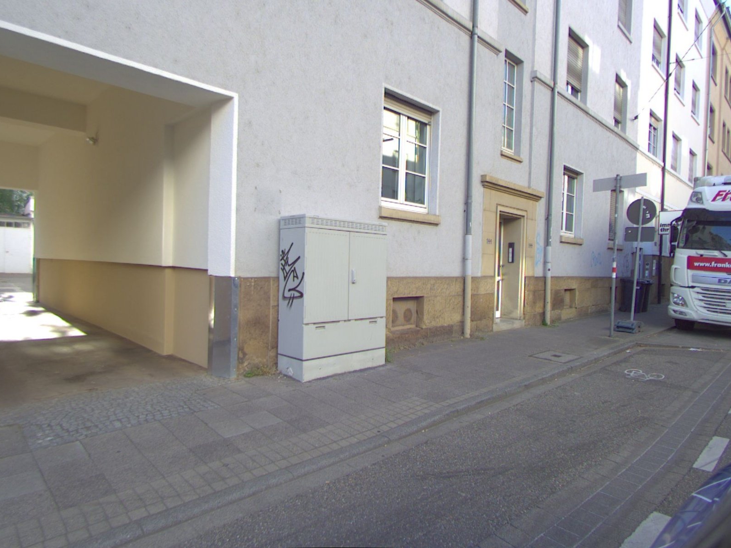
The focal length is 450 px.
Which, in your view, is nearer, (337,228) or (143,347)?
(337,228)

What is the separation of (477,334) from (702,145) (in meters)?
23.0

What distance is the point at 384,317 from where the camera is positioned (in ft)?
19.9

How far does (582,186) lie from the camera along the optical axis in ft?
41.8

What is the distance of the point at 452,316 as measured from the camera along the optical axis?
320 inches

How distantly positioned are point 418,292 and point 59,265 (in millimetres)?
8899

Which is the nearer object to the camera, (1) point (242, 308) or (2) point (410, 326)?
(1) point (242, 308)

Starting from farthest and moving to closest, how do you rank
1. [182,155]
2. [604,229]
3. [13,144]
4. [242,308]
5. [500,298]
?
[604,229] > [13,144] > [500,298] > [182,155] > [242,308]

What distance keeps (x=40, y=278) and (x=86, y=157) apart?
17.9ft

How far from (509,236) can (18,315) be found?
1080cm

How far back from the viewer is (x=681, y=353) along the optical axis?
26.6 feet

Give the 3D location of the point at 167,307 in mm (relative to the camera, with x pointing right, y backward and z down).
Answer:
(-2760, -6195, 444)

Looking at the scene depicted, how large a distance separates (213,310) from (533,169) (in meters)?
8.04

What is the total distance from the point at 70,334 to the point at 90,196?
2.74 m

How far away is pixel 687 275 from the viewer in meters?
11.1

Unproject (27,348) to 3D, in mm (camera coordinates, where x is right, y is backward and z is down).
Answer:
(-4690, -6070, 1000)

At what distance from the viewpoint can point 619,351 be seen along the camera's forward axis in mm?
8138

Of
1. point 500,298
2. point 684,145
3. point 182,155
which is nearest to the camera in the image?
point 182,155

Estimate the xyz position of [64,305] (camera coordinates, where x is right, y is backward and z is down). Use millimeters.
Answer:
(-7003, -10226, 705)

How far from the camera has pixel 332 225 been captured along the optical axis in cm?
534

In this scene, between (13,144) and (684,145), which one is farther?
(684,145)

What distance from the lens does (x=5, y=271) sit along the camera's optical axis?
916 inches

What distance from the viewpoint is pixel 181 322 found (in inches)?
240
